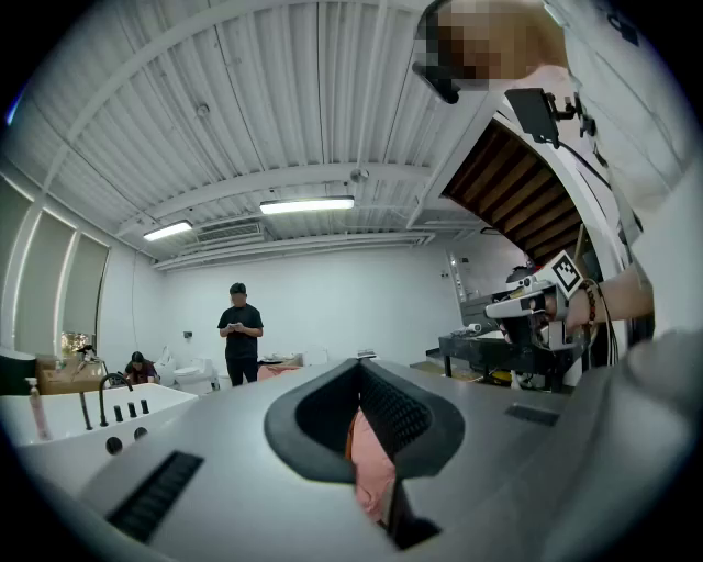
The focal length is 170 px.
Q1. I'd like to know which is nearer the camera: the spot at pixel x=462, y=191 or the spot at pixel x=279, y=292.
A1. the spot at pixel x=462, y=191

Q2. How far does the camera sit from the spot at pixel x=336, y=257? Use feet.
A2. approx. 10.5 feet

Q3. How far is the spot at pixel x=336, y=257 located from the spot at pixel x=402, y=224? Use feet.
A3. approx. 4.8 feet

Q4. The spot at pixel x=279, y=292 from the spot at pixel x=256, y=209, distance? Use feet.
A4. approx. 4.9 feet

